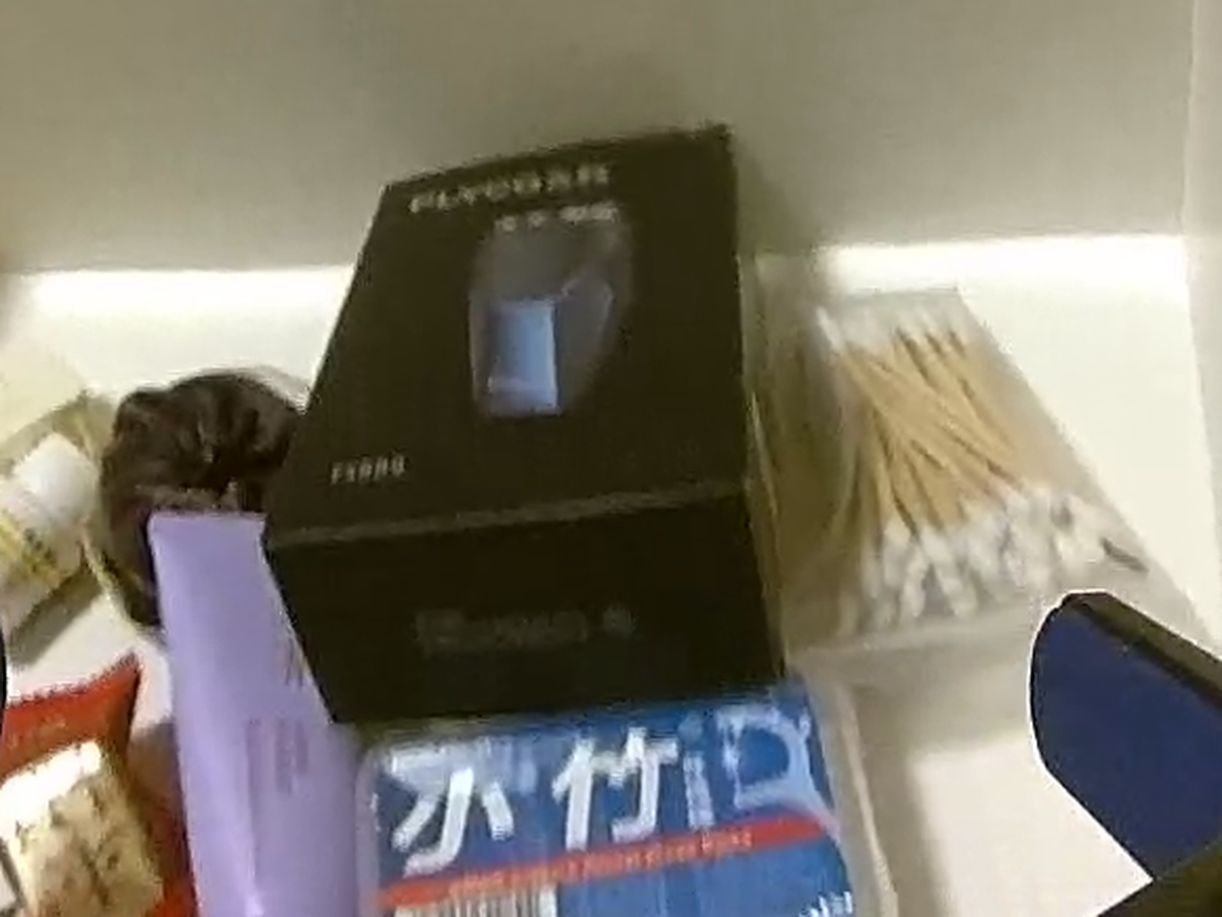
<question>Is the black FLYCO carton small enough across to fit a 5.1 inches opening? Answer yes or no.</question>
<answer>yes</answer>
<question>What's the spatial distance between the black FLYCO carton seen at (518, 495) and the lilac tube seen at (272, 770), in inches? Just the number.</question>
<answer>2.8</answer>
